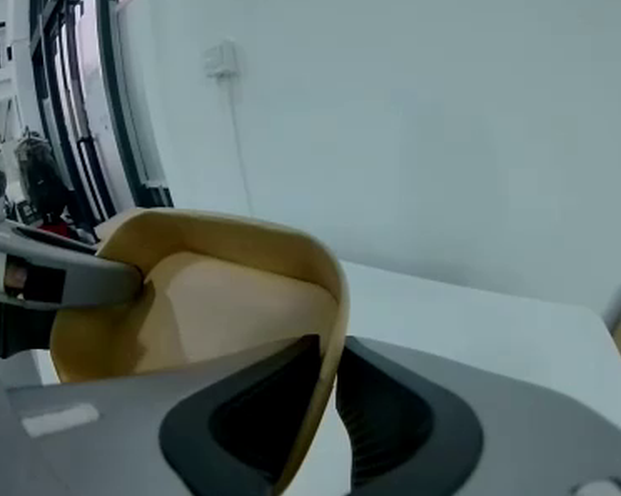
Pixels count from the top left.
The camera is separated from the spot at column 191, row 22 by 50 centimetres.
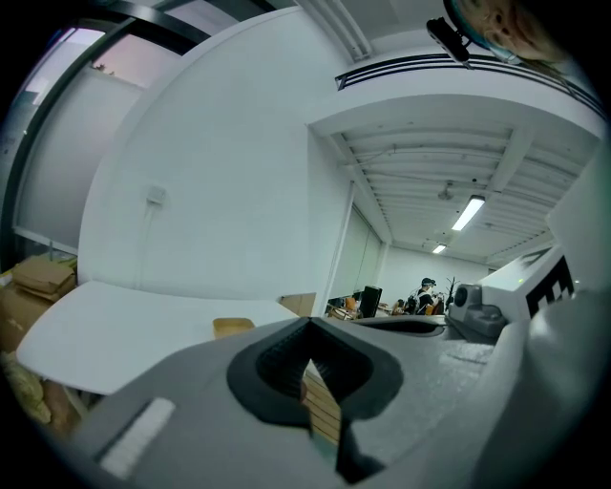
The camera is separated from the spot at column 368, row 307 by 306 centimetres.
